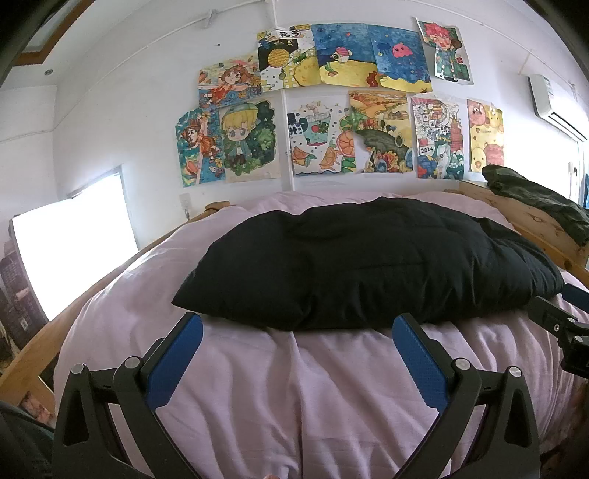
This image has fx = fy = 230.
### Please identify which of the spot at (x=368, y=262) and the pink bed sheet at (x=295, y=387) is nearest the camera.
pink bed sheet

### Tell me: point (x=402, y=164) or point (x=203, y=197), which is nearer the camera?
point (x=402, y=164)

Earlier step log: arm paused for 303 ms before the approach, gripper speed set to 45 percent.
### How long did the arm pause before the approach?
The arm paused for 303 ms before the approach.

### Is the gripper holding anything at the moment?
No, there is nothing between its fingers.

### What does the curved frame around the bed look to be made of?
It looks like it's made of wood.

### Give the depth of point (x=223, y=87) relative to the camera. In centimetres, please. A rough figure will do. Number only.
78

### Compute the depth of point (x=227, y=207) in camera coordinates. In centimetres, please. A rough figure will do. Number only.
72

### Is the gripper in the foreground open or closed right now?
open

